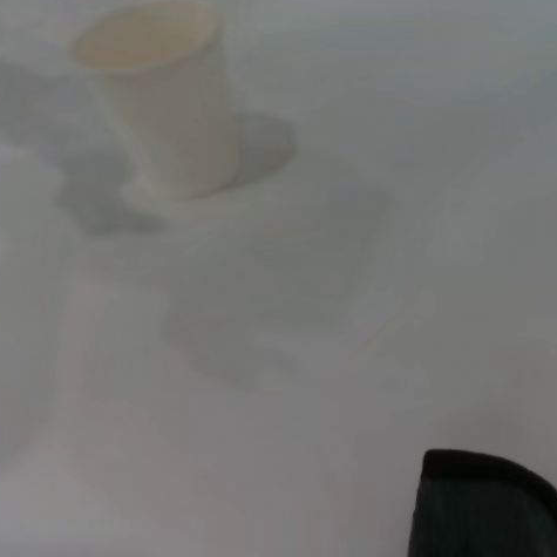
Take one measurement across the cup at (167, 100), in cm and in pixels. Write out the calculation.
Actual span ≈ 6.1 cm
Edges: (110, 115), (229, 85)
Span in the image = √((229 − 110)² + (115 − 85)²) = 123 px
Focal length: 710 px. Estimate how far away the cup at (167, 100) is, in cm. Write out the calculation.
Depth = focal length × actual span / span in the image = 710 × 6.1 / 123 = 35.2 cm
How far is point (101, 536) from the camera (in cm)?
25.7
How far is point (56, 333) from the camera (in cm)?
33.3
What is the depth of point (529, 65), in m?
0.44
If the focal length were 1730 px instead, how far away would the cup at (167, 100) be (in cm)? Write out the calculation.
Depth = focal length × actual span / span in the image = 1730 × 6.1 / 123 = 85.8 cm
